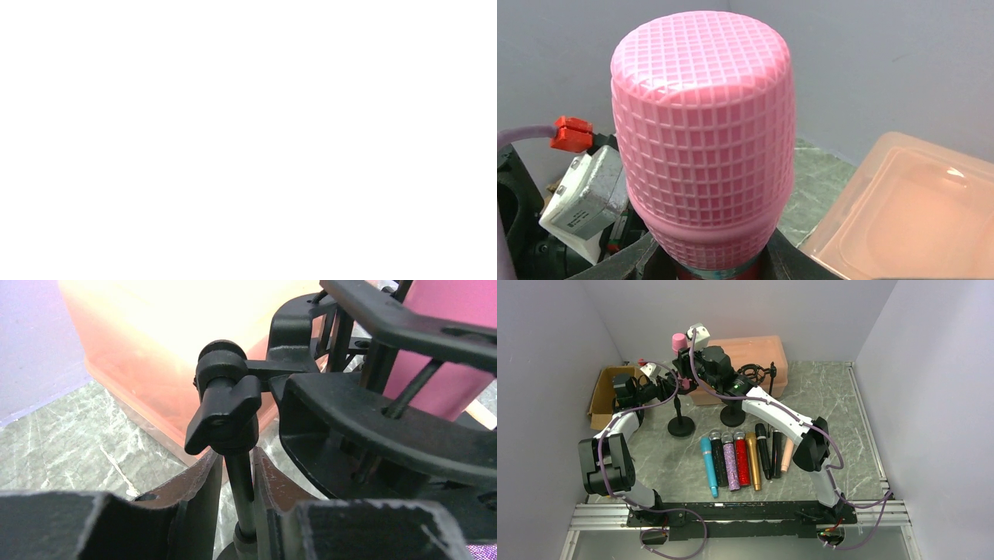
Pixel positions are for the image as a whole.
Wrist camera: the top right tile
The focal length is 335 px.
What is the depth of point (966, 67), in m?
0.372
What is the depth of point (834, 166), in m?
0.606
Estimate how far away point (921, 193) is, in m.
0.301
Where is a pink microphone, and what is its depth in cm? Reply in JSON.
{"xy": [704, 138], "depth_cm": 6.2}
